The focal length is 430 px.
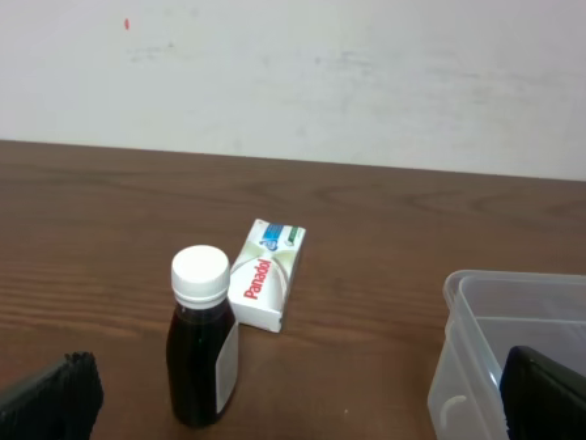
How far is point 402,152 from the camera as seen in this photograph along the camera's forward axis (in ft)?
2.00

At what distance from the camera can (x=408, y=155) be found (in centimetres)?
61.2

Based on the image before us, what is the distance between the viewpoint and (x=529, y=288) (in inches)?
9.86

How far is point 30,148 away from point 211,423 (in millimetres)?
515

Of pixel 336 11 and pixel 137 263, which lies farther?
pixel 336 11

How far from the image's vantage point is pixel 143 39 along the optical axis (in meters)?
0.53

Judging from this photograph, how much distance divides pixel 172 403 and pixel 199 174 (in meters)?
0.34

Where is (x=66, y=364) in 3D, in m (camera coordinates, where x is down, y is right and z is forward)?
(0.029, -0.045, 0.084)

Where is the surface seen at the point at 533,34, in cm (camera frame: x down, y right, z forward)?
(-23.0, 29.8, 52.5)

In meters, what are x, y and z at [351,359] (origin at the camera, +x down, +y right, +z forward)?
(0.104, 0.043, 0.316)

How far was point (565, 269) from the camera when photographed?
17.35 inches

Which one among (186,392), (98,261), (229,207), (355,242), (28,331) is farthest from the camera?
(229,207)

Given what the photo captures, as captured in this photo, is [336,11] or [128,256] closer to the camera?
[128,256]

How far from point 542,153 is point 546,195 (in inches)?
2.57

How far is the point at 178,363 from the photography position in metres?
0.23

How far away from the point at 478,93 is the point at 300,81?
0.778 ft

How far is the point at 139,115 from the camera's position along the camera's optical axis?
58.7cm

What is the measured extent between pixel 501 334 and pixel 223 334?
0.17 metres

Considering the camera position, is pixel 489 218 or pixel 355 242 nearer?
pixel 355 242

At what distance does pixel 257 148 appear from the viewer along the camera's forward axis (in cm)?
61.1

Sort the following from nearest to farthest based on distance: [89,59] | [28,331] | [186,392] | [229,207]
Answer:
1. [186,392]
2. [28,331]
3. [229,207]
4. [89,59]

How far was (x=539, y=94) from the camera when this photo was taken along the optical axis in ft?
1.85

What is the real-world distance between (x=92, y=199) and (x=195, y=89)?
0.650ft
